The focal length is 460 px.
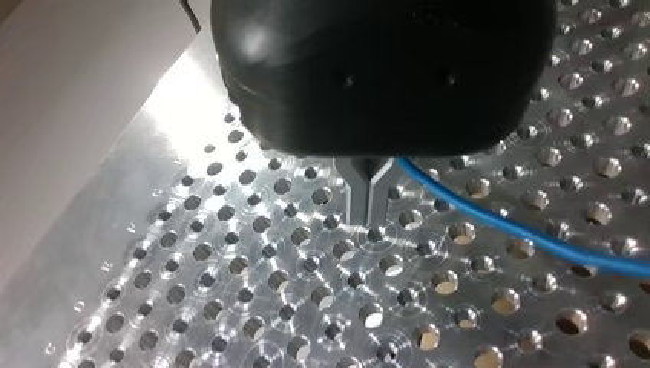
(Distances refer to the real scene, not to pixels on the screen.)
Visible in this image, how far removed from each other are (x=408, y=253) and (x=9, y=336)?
0.179m

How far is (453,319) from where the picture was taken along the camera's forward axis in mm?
157

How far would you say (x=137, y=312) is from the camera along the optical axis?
0.194 metres

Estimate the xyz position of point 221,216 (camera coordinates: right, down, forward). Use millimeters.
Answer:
(-49, 8, 208)

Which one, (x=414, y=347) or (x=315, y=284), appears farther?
(x=315, y=284)

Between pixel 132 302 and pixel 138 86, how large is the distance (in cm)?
14.8

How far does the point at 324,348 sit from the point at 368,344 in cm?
1.6

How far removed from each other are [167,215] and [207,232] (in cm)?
2.6

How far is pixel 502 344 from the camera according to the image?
0.487ft

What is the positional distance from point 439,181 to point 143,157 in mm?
154

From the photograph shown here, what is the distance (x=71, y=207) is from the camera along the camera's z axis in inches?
9.45

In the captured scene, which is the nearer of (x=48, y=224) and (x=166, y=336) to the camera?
(x=166, y=336)

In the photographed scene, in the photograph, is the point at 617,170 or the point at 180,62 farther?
the point at 180,62

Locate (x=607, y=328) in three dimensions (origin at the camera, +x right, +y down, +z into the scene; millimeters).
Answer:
(84, 40, 142)

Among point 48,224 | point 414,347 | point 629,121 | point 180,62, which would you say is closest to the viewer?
point 414,347

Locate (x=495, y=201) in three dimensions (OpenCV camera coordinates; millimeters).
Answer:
(62, 1, 175)

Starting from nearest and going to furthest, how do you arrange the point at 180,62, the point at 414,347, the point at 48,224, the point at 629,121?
1. the point at 414,347
2. the point at 629,121
3. the point at 48,224
4. the point at 180,62

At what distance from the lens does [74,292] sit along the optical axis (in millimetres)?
209

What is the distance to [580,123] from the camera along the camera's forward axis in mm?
181

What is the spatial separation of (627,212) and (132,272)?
19.6cm

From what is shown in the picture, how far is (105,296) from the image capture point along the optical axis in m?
0.203

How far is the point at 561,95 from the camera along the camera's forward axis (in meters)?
0.190

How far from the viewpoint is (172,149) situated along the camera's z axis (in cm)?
24.1
